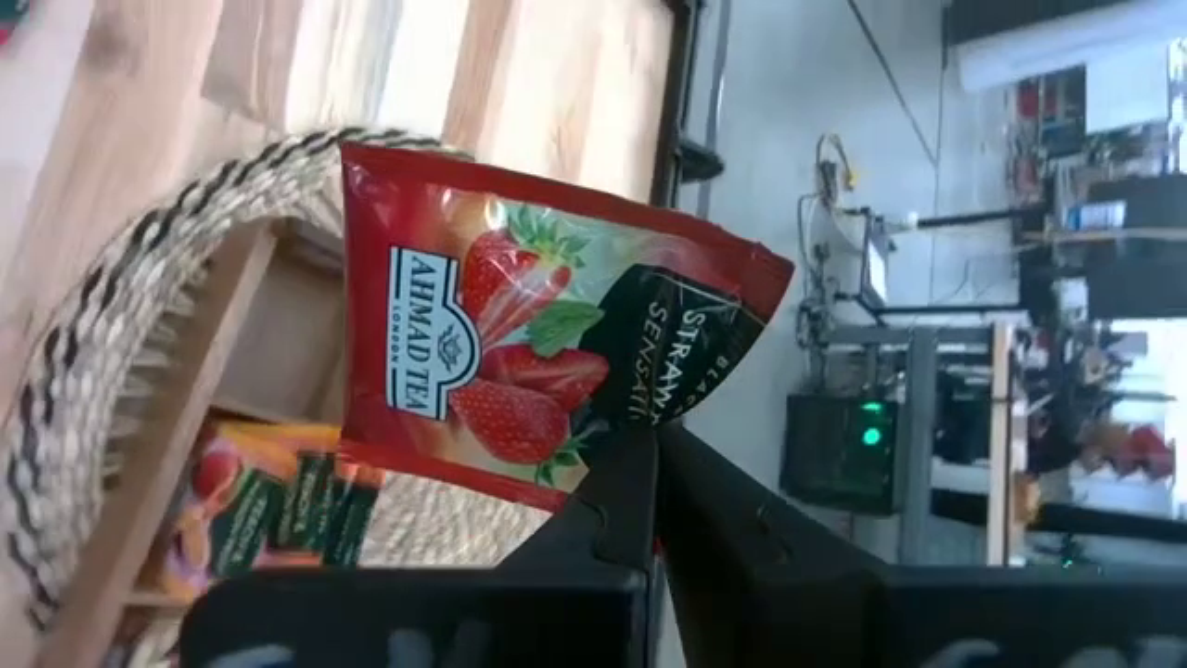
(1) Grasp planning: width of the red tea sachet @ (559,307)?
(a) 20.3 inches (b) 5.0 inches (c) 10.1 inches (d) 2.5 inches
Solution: (d) 2.5 inches
